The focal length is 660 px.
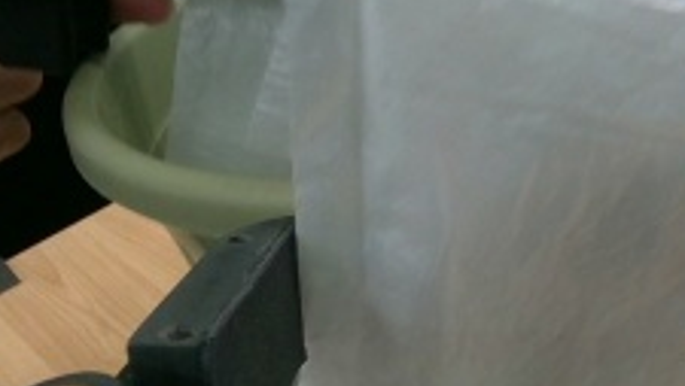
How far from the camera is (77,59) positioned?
0.646 ft

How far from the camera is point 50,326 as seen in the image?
0.439 metres

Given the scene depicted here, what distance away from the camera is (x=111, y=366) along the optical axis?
0.395 meters

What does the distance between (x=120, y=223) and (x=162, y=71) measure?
12.60 inches

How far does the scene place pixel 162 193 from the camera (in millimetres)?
137

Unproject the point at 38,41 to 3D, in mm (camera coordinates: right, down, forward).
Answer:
(-77, -39, 187)

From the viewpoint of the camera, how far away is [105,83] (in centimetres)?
20.2

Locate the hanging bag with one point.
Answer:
[592,89]

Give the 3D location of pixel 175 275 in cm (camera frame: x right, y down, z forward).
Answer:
(-10.8, 5.5, 45.6)

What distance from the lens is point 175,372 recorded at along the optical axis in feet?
0.242

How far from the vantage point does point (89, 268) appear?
0.485 metres

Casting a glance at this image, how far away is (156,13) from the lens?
0.727ft
